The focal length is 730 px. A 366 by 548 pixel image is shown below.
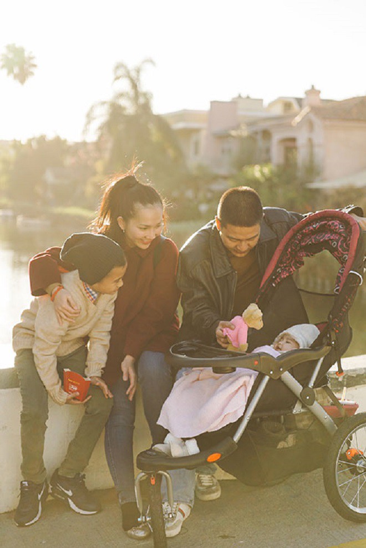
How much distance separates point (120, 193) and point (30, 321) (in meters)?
0.78

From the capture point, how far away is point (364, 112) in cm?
3491

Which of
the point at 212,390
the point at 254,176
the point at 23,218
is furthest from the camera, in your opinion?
the point at 23,218

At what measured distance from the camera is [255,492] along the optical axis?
12.0 feet

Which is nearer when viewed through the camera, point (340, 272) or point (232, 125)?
point (340, 272)

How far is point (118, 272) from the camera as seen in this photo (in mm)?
3244

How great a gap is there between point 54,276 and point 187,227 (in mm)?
31052

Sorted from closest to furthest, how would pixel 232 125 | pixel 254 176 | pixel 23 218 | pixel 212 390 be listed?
pixel 212 390
pixel 254 176
pixel 232 125
pixel 23 218

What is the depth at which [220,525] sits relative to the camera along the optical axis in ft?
11.0

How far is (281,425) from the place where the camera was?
316cm

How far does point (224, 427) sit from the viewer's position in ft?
9.99

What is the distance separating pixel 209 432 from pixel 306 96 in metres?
40.7

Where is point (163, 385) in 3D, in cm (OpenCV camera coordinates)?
(-9, 51, 337)

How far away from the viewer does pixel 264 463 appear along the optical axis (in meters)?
3.10

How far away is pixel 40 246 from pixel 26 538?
39112 millimetres

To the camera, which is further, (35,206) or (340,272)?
(35,206)

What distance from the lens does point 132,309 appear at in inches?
141

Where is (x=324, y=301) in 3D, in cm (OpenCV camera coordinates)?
(71, 14, 364)

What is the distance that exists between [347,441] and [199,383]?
0.74 metres

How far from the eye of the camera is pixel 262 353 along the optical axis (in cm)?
298

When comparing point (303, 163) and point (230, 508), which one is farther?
point (303, 163)

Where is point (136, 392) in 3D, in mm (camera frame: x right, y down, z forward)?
(-229, 583, 3590)

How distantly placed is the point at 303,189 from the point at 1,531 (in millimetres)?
30007
